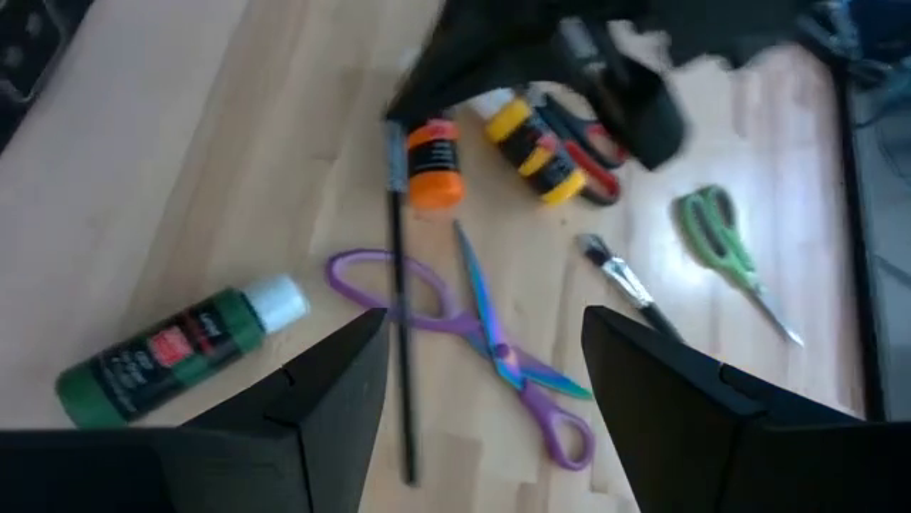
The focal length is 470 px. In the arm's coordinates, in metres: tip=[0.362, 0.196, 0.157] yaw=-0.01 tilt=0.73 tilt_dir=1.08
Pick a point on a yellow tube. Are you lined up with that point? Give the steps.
Yellow tube: at (527, 143)
Going straight down, the gripper lands at: (356, 363)
Error right in the picture ≈ 0.101 m
Error up in the picture ≈ 0.146 m
Picture right, in the arm's axes = (cos(yaw), sin(yaw)) = (cos(-0.01), sin(-0.01)) = (1.000, -0.010)
Picture up, in the arm's axes = (-sin(yaw), cos(yaw)) = (0.010, 1.000)
Move = error right × picture right + error up × picture up = 0.101 × (1.000, -0.010) + 0.146 × (0.010, 1.000) = (0.102, 0.145) m
New position = tip + move = (0.362, 0.196) + (0.102, 0.145) = (0.464, 0.341) m
Length of the move = √(0.102² + 0.145²) = 0.177 m
Lined up (within 0.02 m)? 0.177 ≥ 0.02, so no
